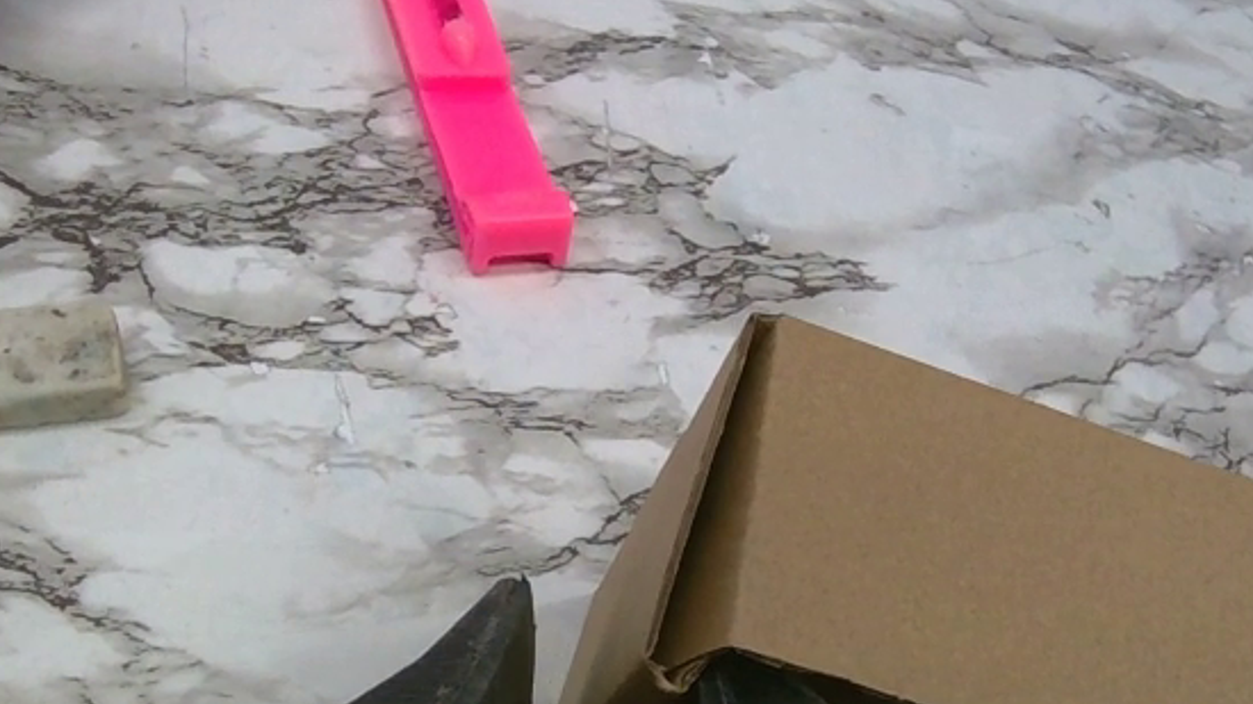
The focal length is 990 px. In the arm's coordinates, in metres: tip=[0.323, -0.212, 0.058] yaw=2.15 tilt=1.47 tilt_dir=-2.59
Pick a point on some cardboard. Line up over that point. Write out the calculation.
Cardboard: pixel (907, 534)
Spot straight below the gripper: (603, 601)
Error right in the image: about 0.026 m
Error up in the image: about -0.010 m (measured parallel to the ground, though from here the point appears above the landing spot)
Image right, in the arm's axes = (cos(yaw), sin(yaw)) = (cos(2.15), sin(2.15)) = (-0.547, 0.837)
Image up, in the arm's axes = (-sin(yaw), cos(yaw)) = (-0.837, -0.547)
Move = error right * image right + error up * image up = 0.026 * (-0.547, 0.837) + (-0.010) * (-0.837, -0.547) = (-0.006, 0.027) m
Target = tip + move = (0.323, -0.212) + (-0.006, 0.027) = (0.317, -0.185) m
Distance to move = sqrt((-0.006)^2 + 0.027^2) = 0.028 m
Lined up already (within 0.02 m)? 0.028 >= 0.02, so no
